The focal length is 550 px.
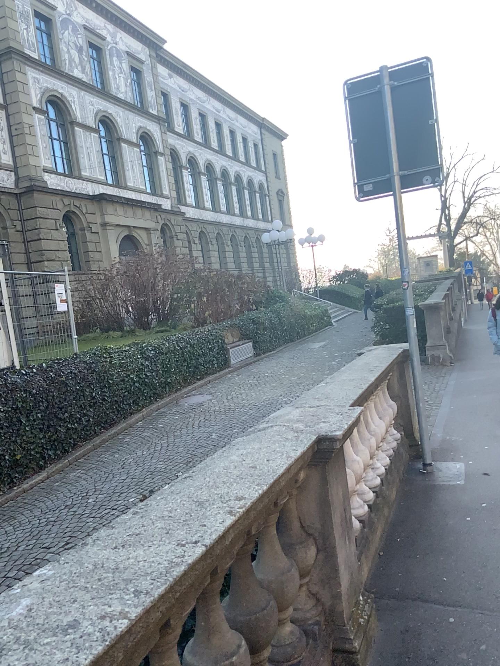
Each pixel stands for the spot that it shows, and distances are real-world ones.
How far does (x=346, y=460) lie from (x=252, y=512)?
1.12 meters

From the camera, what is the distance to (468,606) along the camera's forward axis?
2.73 m

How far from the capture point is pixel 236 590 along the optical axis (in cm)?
177

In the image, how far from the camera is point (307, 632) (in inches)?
86.4

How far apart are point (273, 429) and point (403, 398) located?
297cm

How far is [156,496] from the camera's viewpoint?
1.53m

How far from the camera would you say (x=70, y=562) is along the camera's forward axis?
1.17 m

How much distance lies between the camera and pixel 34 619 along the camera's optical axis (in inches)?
37.7

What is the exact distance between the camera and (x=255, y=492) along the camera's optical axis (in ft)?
5.12

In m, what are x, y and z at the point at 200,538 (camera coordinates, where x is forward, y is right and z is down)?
(1.26, -0.11, 0.48)

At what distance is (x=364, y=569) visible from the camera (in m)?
2.97

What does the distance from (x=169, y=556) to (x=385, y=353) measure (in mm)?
3310

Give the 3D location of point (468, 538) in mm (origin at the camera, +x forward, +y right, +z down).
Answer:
(3434, 1367, 1324)

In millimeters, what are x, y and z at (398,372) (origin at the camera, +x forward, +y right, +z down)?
(4777, 1294, 401)

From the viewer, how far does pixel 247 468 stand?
1.77 m

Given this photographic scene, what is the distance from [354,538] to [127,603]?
7.23ft
